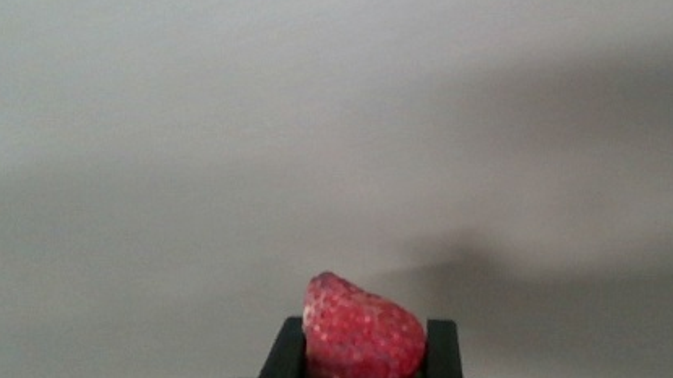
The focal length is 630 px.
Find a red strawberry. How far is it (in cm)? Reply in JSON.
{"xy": [365, 343], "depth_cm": 13.4}
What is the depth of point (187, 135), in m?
0.206
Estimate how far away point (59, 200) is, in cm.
21.9
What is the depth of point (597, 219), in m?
0.186
